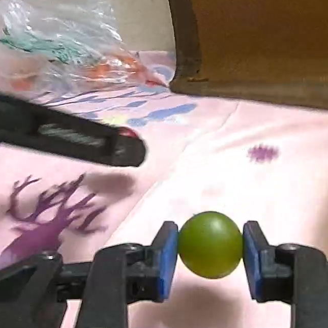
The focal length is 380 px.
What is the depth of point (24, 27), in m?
0.471
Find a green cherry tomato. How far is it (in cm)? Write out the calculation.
Location: (211, 244)
Edge pixels: (210, 211), (210, 279)
Span in pixels = 279 - 211 = 68 px
Real span ≈ 2.6 cm
Depth = focal length × real span / span in pixels = 380 × 2.6 / 68 = 14.5 cm
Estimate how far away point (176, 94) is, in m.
0.451
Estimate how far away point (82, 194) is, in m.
0.260
